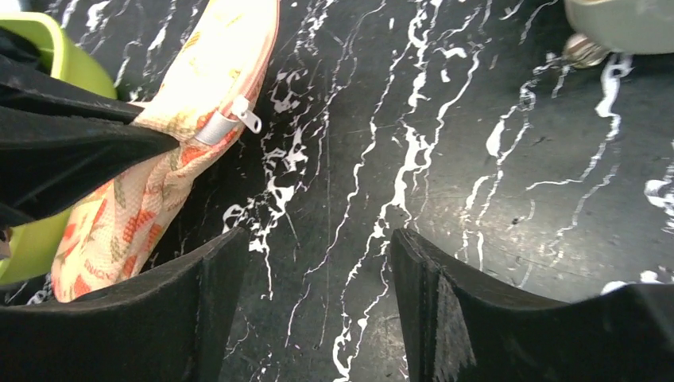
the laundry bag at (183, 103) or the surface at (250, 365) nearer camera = laundry bag at (183, 103)
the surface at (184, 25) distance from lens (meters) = 0.373
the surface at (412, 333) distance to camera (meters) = 0.113
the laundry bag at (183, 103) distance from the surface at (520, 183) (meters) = 0.218
